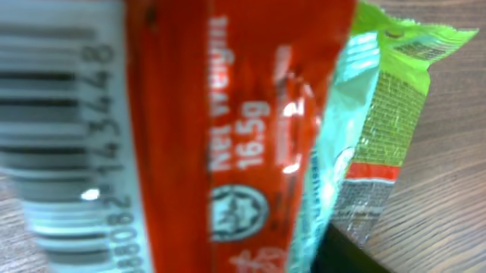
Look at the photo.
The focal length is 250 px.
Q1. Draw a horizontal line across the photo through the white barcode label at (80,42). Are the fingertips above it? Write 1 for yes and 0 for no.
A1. 0

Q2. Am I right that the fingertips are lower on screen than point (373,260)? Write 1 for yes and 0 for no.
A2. 0

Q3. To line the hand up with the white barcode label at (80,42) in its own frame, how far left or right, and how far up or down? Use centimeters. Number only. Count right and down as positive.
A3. -5.3, -6.5

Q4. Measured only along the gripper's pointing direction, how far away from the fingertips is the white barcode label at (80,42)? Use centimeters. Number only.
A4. 1.5

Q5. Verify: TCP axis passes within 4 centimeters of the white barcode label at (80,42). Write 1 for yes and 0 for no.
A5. 0

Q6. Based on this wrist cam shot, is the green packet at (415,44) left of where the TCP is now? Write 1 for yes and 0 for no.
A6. 0

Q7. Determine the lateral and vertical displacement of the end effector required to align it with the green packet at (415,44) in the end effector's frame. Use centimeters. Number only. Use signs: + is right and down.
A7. 9.9, -5.9

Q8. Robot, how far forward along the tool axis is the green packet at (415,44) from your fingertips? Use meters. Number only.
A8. 0.078

